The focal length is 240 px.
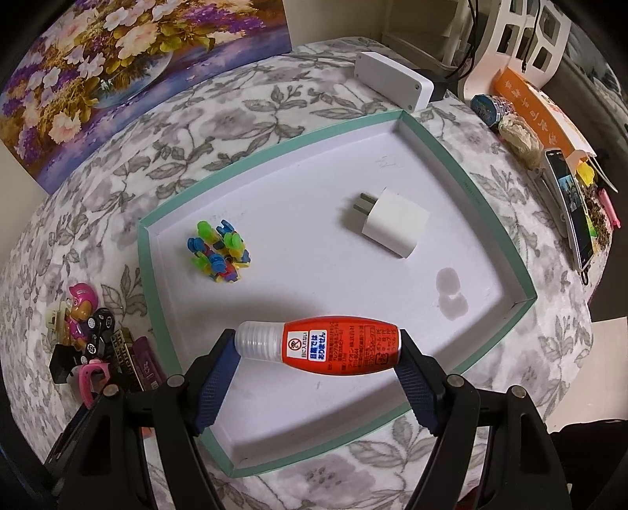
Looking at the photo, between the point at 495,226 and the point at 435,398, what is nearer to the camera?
the point at 435,398

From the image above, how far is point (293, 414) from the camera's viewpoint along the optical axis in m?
0.157

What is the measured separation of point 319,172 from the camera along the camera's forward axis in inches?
8.36

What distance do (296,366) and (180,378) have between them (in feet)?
0.165

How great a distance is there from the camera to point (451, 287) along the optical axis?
0.581 feet

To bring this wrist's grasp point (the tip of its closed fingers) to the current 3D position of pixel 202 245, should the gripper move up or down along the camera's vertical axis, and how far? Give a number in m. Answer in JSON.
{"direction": "up", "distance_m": 0.053}

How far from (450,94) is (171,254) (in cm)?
44.1

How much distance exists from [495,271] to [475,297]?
0.038m

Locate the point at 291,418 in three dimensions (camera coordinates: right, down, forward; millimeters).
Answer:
(-16, 112, 156)

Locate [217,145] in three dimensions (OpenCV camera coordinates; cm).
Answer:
(-11.0, -14.2, 23.4)

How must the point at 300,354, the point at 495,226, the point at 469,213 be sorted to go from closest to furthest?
the point at 300,354
the point at 495,226
the point at 469,213

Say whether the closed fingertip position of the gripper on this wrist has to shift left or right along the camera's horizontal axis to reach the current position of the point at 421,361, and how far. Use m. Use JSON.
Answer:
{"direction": "right", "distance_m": 0.042}

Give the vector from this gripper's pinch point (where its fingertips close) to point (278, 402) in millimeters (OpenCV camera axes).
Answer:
(-27, 63, 31)

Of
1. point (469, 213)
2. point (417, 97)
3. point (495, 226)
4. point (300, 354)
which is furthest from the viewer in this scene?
point (417, 97)

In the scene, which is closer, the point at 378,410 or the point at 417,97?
the point at 378,410

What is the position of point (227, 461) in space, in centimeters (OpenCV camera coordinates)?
(-6.4, 14.4, 13.0)

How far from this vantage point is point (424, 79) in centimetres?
19.8

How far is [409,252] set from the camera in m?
0.169

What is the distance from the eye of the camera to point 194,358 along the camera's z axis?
171 mm

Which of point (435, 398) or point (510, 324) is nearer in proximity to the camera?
point (435, 398)

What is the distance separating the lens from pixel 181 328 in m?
0.178

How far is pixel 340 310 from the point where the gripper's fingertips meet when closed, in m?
0.052

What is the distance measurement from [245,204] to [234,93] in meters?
0.198

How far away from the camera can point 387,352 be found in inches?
3.83

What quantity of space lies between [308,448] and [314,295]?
11.8cm

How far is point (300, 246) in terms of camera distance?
0.632 ft

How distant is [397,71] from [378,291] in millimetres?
263
